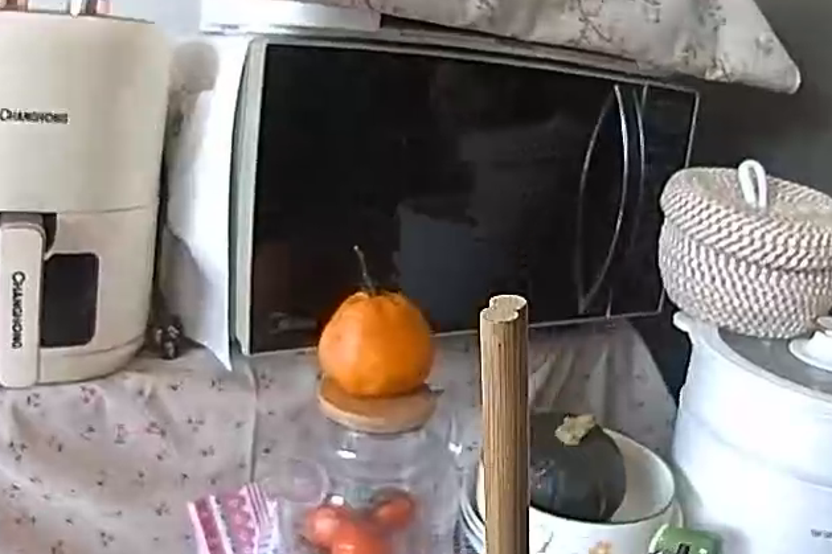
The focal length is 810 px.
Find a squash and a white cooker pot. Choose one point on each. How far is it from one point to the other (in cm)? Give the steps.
Squash: at (377, 339), depth ~ 54.2 cm
White cooker pot: at (811, 440), depth ~ 55.6 cm
Difference in the image plane ~ 31.4 cm
Depth difference = 55.6 - 54.2 = 1.4 cm
Distance = sqrt(difference in the image plane**2 + depth difference**2) = sqrt(31.4**2 + 1.4**2) = 31.4 cm
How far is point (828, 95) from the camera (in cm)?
85.5
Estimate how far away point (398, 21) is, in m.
0.586
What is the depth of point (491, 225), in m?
0.716
